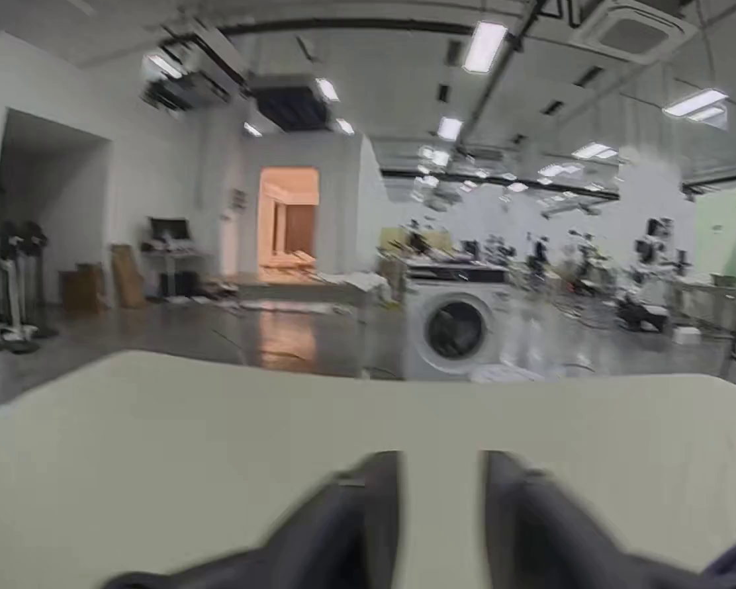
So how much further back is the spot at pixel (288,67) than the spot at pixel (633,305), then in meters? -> 3.70 m
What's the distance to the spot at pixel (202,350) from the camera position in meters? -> 3.23 m
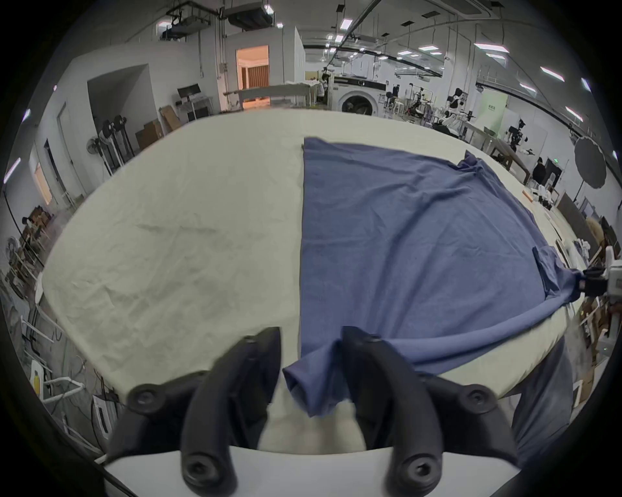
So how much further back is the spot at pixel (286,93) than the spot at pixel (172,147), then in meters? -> 0.99 m
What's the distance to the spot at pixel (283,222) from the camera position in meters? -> 0.21 m
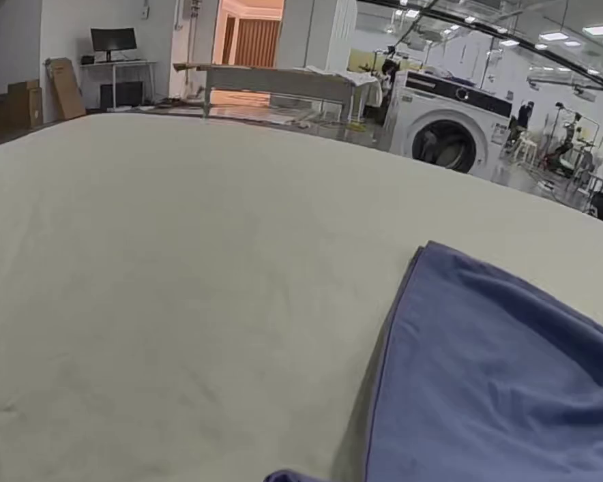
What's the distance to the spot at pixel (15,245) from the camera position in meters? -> 0.31 m
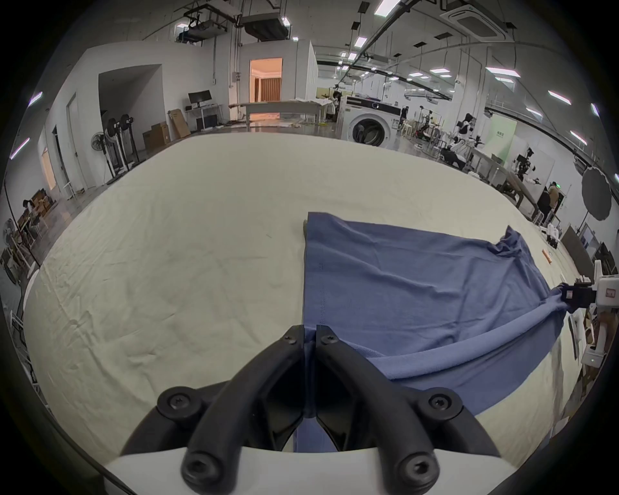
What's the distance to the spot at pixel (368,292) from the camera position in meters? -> 0.20 m
